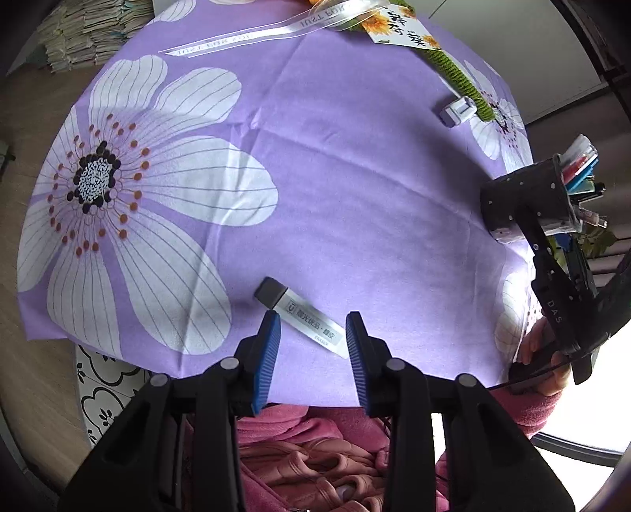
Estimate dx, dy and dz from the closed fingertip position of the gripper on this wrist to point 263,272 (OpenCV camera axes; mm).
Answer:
(-30, -26, 4)

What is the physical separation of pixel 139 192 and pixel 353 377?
18.0 cm

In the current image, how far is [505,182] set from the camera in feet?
0.56

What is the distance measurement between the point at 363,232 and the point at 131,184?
15.4 cm

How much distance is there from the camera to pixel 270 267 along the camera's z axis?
136 millimetres

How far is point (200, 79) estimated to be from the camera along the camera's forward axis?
0.13m

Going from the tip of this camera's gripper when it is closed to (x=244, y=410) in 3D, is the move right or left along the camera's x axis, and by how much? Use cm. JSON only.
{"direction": "left", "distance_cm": 2.3}

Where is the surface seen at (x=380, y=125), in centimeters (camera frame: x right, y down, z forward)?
(5.1, -10.5, 16.8)

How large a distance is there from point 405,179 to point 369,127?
0.162 ft

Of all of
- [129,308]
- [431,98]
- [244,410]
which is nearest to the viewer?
[244,410]

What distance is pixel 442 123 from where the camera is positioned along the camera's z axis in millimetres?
193

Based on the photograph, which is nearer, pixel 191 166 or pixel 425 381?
pixel 425 381

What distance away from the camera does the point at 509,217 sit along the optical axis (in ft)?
0.55

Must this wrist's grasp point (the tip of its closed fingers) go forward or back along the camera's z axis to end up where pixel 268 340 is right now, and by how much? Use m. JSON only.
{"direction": "back", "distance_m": 0.037}

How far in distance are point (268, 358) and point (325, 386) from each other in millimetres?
70

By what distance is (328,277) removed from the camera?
14.5 cm

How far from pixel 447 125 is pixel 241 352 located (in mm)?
260

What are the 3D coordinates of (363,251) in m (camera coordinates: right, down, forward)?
(0.030, -0.004, 0.153)

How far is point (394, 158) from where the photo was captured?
6.60 inches

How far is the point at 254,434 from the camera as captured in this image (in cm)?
21.0

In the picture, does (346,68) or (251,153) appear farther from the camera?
(346,68)

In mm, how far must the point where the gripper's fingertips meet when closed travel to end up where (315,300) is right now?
15

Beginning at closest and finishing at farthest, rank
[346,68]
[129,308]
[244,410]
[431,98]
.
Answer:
[244,410], [129,308], [346,68], [431,98]

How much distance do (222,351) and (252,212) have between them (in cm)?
8.2

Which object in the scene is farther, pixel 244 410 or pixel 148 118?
pixel 148 118

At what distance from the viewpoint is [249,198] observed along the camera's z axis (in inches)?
5.32

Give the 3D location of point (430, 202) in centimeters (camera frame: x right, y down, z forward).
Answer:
(9.0, -4.4, 17.4)
